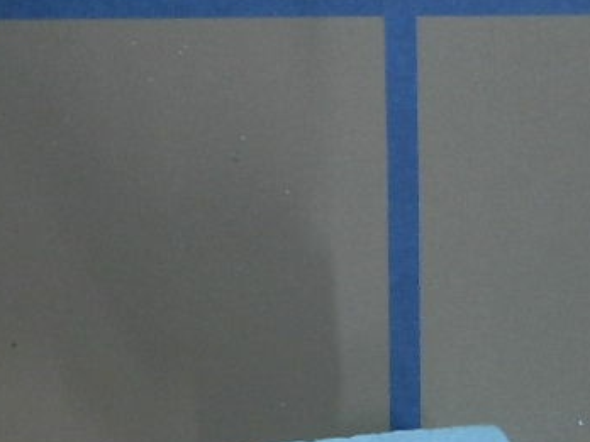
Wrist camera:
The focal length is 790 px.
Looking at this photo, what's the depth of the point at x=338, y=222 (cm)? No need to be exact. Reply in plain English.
Roughly 24cm.
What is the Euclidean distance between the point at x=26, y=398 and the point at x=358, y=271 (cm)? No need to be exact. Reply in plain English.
Looks like 11cm.
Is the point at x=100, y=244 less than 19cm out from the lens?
No.
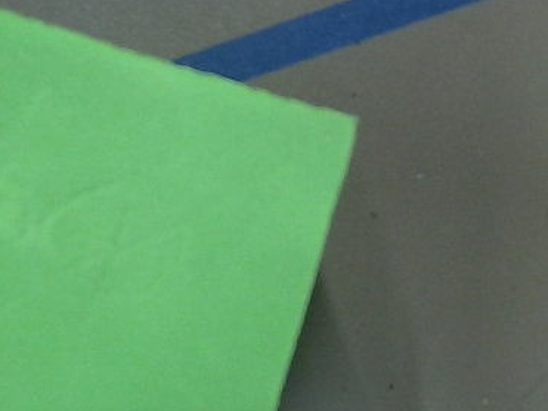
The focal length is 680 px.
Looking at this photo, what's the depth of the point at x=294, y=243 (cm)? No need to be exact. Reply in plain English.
Roughly 10cm.
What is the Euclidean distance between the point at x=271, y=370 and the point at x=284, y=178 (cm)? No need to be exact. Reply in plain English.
Looks like 3cm.
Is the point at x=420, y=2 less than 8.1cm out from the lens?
No.
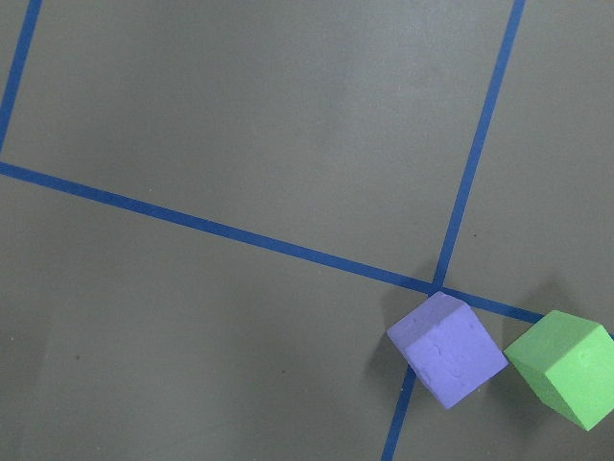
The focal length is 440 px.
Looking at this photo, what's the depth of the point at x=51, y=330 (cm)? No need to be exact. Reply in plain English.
Roughly 37cm.
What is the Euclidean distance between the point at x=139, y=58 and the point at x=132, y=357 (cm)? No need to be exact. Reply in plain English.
Looks like 25cm.
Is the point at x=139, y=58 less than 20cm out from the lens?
No.
